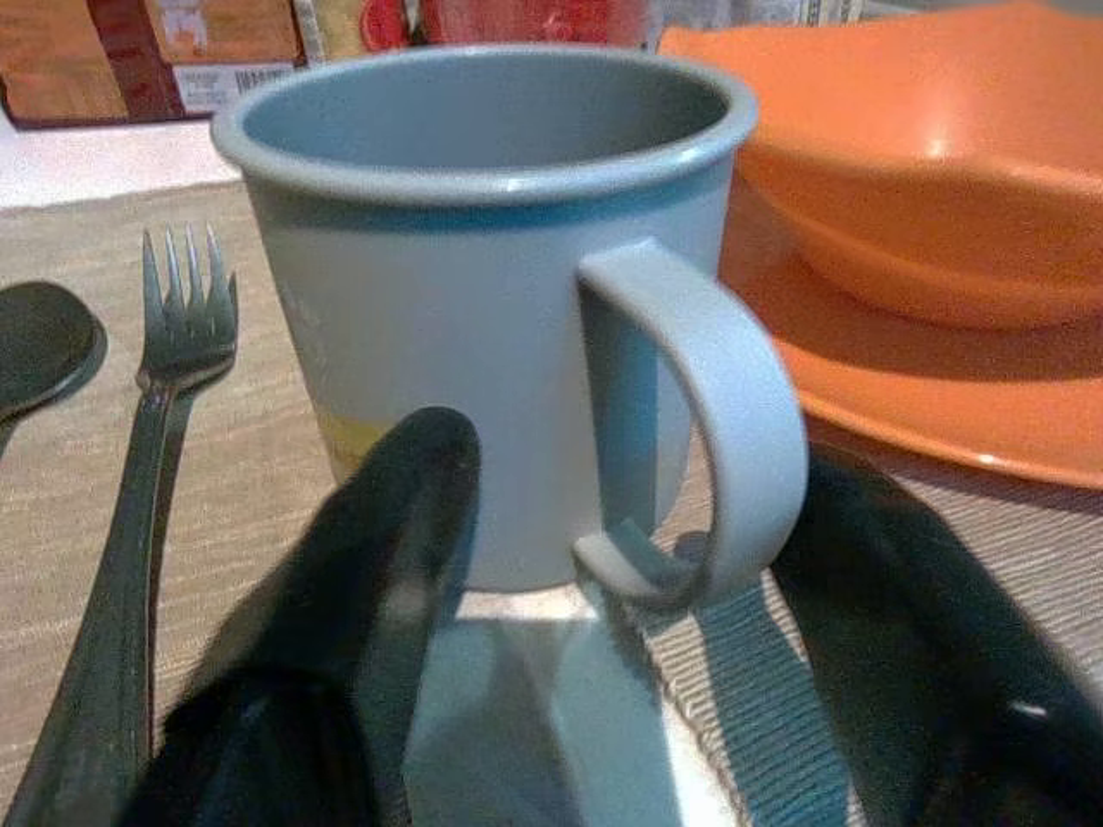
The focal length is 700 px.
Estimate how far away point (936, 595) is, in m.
0.06
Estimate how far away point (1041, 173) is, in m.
0.12
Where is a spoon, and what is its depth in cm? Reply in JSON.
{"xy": [52, 336], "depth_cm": 20.0}
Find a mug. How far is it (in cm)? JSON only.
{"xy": [492, 219], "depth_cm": 8.9}
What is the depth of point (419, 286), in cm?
9.6
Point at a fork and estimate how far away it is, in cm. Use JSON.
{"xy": [90, 757], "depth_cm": 11.1}
